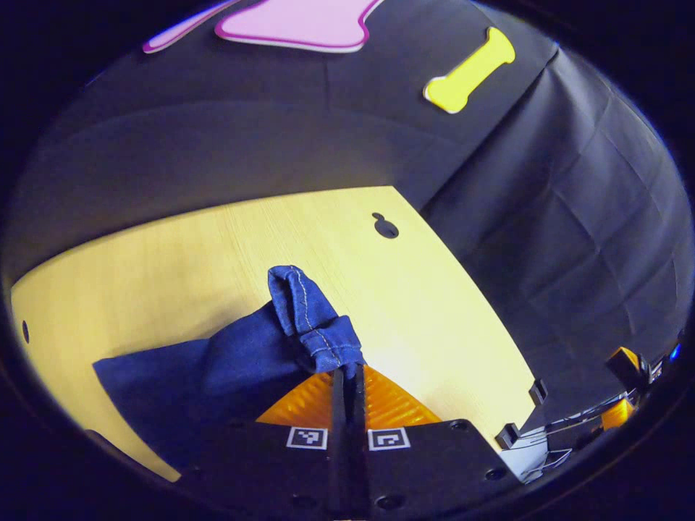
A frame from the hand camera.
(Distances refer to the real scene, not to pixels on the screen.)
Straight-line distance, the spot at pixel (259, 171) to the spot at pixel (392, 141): 229 millimeters.
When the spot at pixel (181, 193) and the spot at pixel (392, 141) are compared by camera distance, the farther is the spot at pixel (392, 141).
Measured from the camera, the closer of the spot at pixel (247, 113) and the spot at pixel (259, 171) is the spot at pixel (247, 113).
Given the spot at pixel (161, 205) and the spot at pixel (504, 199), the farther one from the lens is the spot at pixel (504, 199).
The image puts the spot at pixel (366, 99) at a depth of 230 millimeters.
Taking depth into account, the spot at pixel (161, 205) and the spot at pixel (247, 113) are 187 millimeters apart.
